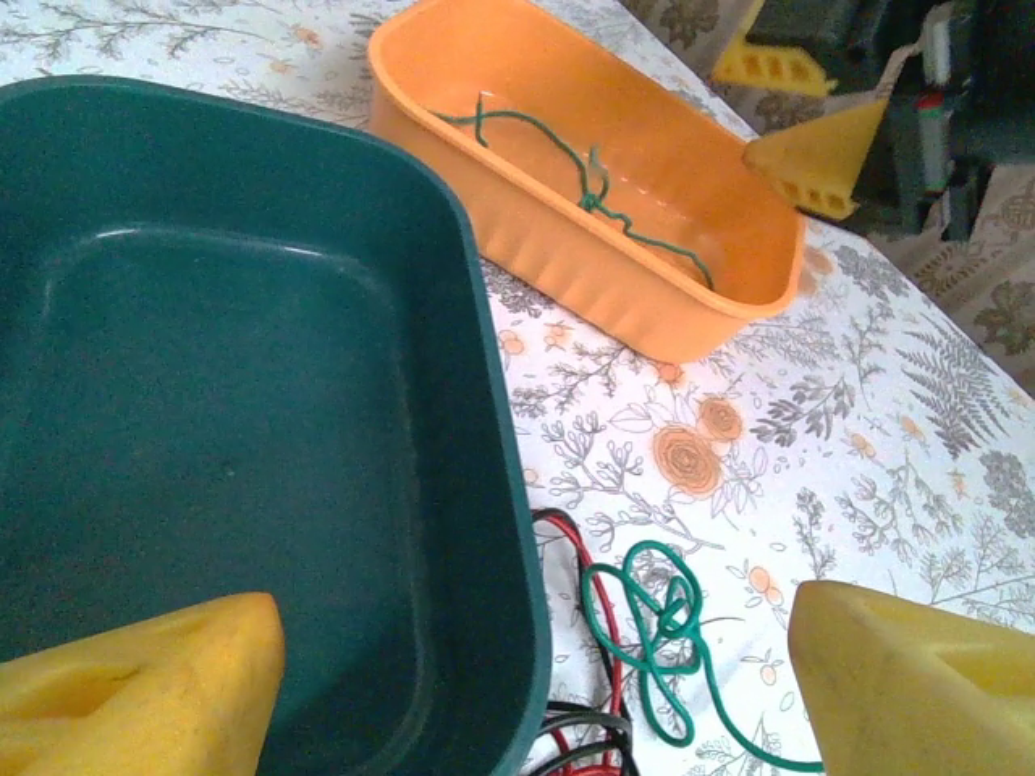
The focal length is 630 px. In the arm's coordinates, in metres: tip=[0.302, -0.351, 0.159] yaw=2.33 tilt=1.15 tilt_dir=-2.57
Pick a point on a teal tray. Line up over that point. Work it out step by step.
Teal tray: at (494, 374)
Where the gripper would land: (364, 751)
Error right in the image ~ 0.015 m
Error up in the image ~ 0.103 m
Image right, in the arm's axes = (cos(yaw), sin(yaw)) = (cos(2.33), sin(2.33)) = (-0.688, 0.725)
Image up, in the arm's axes = (-sin(yaw), cos(yaw)) = (-0.725, -0.688)
Move = error right * image right + error up * image up = 0.015 * (-0.688, 0.725) + 0.103 * (-0.725, -0.688) = (-0.085, -0.060) m
Goal = tip + move = (0.302, -0.351) + (-0.085, -0.060) = (0.217, -0.411) m
Length of the move = sqrt((-0.085)**2 + (-0.060)**2) = 0.104 m
Lined up already (within 0.02 m)? 0.104 >= 0.02, so no
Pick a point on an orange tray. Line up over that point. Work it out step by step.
Orange tray: at (633, 307)
Where the gripper would land: (364, 751)
Error right in the image ~ 0.096 m
Error up in the image ~ 0.193 m
Image right, in the arm's axes = (cos(yaw), sin(yaw)) = (cos(2.33), sin(2.33)) = (-0.688, 0.725)
Image up, in the arm's axes = (-sin(yaw), cos(yaw)) = (-0.725, -0.688)
Move = error right * image right + error up * image up = 0.096 * (-0.688, 0.725) + 0.193 * (-0.725, -0.688) = (-0.206, -0.063) m
Goal = tip + move = (0.302, -0.351) + (-0.206, -0.063) = (0.096, -0.414) m
Length of the move = sqrt((-0.206)**2 + (-0.063)**2) = 0.215 m
Lined up already (within 0.02 m)? 0.215 >= 0.02, so no
